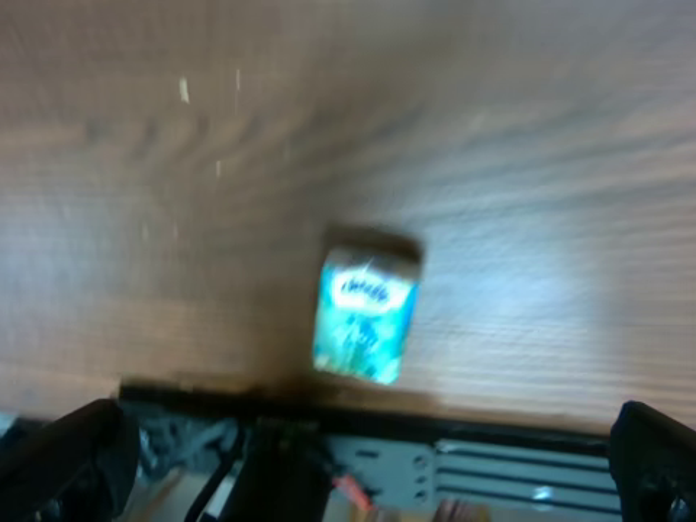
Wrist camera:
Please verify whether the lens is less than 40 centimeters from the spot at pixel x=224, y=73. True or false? True.
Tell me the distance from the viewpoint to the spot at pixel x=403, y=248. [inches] Approximately 10.2 inches.
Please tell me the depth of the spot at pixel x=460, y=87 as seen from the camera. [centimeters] Approximately 21.2 centimeters.
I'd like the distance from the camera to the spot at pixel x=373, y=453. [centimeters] Approximately 32.1 centimeters.
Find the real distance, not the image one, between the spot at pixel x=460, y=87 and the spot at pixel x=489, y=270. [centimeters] Approximately 9.7 centimeters.
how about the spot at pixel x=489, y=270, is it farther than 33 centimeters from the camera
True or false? False.
